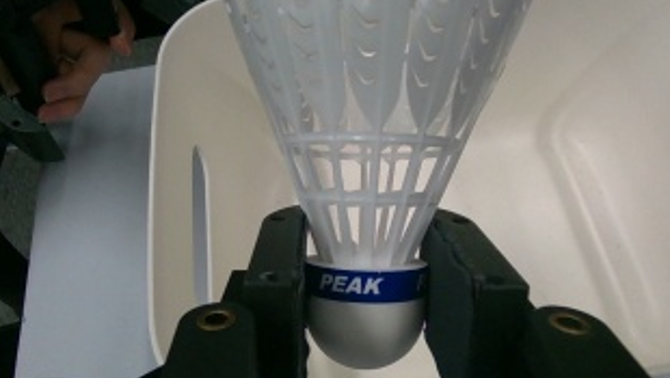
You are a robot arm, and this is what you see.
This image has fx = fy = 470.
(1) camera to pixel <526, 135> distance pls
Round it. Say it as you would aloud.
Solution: thirty-three centimetres
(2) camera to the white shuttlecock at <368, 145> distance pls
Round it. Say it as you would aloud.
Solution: eight centimetres
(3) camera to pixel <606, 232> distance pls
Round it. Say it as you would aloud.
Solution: thirty centimetres
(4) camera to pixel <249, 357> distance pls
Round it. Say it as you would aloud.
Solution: six centimetres
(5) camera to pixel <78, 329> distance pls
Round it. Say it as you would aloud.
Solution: twenty-nine centimetres
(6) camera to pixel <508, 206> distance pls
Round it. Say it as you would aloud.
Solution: thirty-one centimetres
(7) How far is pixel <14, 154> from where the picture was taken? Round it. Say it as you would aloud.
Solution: one hundred eighteen centimetres
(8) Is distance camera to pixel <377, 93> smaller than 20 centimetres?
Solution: yes
